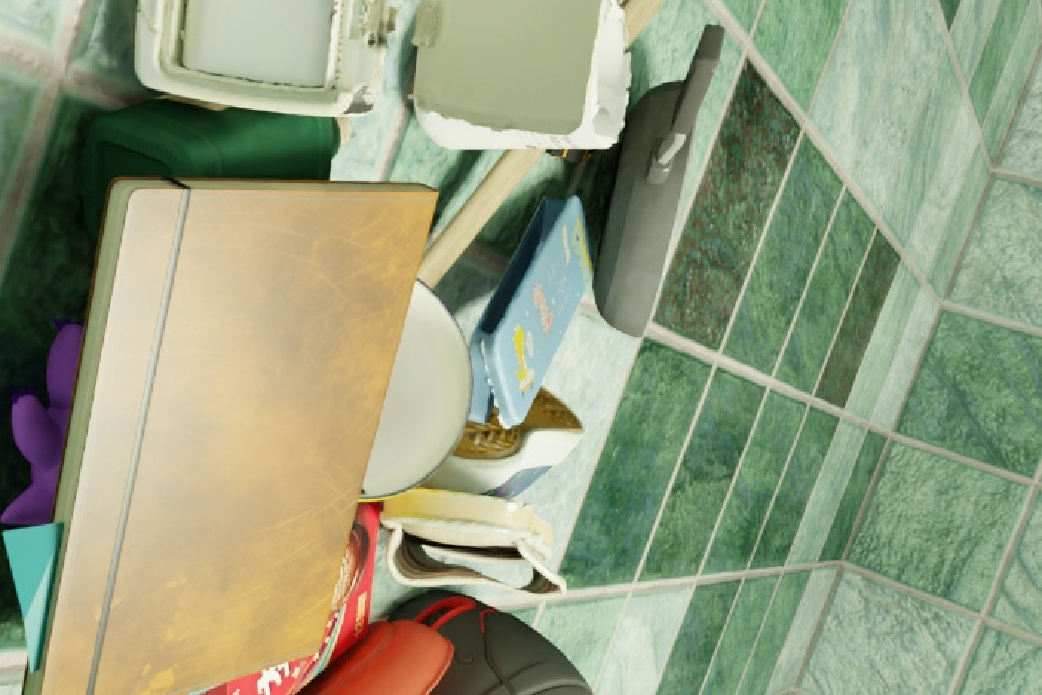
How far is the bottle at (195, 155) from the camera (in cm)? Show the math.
Opposite edges: (79, 187), (341, 125)
Physical size across the view: about 11.4 cm
Size in pixels = sqrt((341 - 79)^2 + (187 - 125)^2) = 269 px
Focal length: about 1360 px
Distance = focal length * physical size / size in pixels = 1360 * 11.4 / 269 = 57.6 cm
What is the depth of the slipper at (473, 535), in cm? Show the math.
Opposite edges: (380, 526), (553, 544)
Physical size across the view: about 10.2 cm
Size in pixels = sqrt((553 - 380)^2 + (544 - 526)^2) = 174 px
Distance = focal length * physical size / size in pixels = 1360 * 10.2 / 174 = 79.7 cm
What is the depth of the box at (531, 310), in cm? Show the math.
Opposite edges: (581, 200), (472, 421)
Physical size across the view: about 15.1 cm
Size in pixels = sqrt((581 - 472)^2 + (421 - 200)^2) = 246 px
Distance = focal length * physical size / size in pixels = 1360 * 15.1 / 246 = 83.5 cm
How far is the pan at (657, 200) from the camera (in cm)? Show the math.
Opposite edges: (705, 27), (626, 334)
Physical size across the view: about 19.8 cm
Size in pixels = sqrt((705 - 626)^2 + (334 - 27)^2) = 317 px
Distance = focal length * physical size / size in pixels = 1360 * 19.8 / 317 = 84.9 cm
